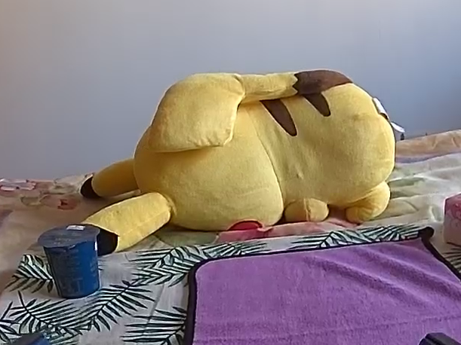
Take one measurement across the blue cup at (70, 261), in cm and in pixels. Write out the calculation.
Actual span: about 7.8 cm
Edges: (70, 225), (70, 297)
Apparent span = 297 - 225 = 72 px
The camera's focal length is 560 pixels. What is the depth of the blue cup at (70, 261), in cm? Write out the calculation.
Depth = focal length * actual span / apparent span = 560 * 7.8 / 72 = 60.7 cm
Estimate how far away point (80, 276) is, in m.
0.572
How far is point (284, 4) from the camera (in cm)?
166.8
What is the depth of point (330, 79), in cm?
80.4
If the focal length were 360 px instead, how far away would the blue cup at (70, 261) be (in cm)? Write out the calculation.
Depth = focal length * actual span / apparent span = 360 * 7.8 / 72 = 39.0 cm
